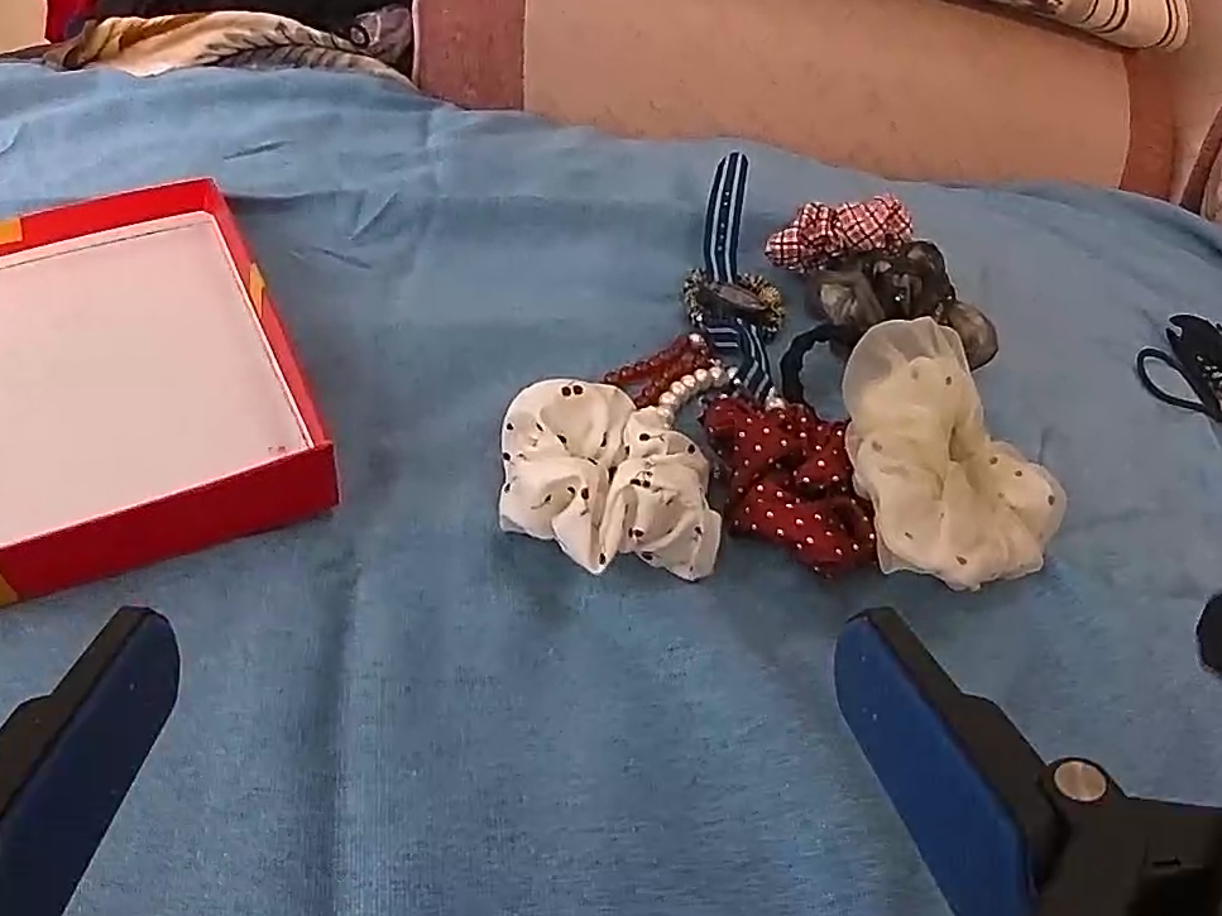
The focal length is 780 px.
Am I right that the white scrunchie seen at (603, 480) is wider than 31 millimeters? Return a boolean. true
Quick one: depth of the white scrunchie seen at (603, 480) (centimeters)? It's 25.0 centimeters away.
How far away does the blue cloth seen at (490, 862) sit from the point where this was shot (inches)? The camera is 7.1 inches from the blue cloth seen at (490, 862).
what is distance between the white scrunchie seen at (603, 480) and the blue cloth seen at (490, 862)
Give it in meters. They're about 0.124 meters apart.
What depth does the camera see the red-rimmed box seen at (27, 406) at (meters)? That's 0.296 meters.
